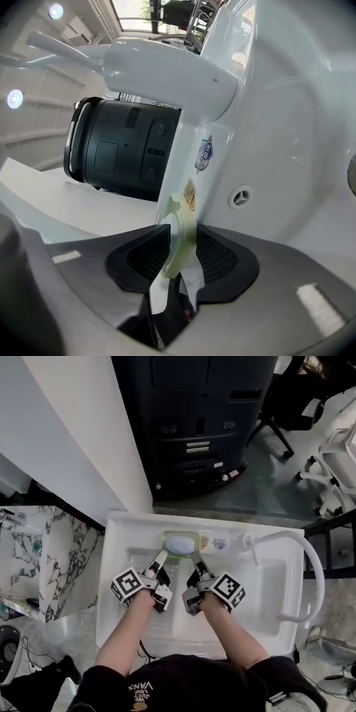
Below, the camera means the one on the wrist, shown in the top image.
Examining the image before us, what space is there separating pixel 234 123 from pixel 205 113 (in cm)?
3.3

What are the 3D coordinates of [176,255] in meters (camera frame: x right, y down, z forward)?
(-0.003, 0.087, 0.103)

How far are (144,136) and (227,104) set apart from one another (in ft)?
1.587

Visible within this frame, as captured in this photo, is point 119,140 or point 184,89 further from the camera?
point 119,140

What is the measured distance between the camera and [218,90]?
67 millimetres

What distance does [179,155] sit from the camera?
0.156 meters

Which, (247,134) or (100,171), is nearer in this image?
(247,134)

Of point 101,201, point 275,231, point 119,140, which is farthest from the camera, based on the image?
point 119,140

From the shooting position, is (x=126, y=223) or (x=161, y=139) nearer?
(x=126, y=223)

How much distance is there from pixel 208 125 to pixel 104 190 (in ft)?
1.999

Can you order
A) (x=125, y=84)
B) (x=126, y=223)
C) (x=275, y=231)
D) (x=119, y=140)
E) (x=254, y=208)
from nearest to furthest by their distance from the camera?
(x=125, y=84)
(x=254, y=208)
(x=275, y=231)
(x=126, y=223)
(x=119, y=140)

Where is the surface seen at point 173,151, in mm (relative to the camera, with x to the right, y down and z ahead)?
(-7, -41, 160)

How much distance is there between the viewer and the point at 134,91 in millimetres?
77

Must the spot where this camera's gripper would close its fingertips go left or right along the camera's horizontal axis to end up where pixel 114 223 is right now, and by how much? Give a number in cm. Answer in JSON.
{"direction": "left", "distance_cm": 22.3}

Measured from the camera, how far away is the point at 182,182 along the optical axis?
16.0 centimetres

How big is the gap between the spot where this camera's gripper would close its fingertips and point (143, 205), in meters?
0.394

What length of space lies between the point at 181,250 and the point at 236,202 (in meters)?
0.075

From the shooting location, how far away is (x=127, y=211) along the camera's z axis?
1.308ft

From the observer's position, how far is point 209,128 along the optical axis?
0.104 meters

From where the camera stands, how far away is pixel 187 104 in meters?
0.085

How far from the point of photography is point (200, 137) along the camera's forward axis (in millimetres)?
124

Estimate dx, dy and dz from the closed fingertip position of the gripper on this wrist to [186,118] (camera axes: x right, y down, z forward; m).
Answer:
(0.013, -0.134, 0.027)

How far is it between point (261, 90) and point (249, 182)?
8.1 cm

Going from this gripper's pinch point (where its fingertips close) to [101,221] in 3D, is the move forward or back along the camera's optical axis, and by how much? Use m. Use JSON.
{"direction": "forward", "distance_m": 0.200}

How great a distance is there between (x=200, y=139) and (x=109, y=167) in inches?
20.64

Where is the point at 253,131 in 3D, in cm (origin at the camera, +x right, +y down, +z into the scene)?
(6.1, -3.8, 6.9)

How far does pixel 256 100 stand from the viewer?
0.197ft
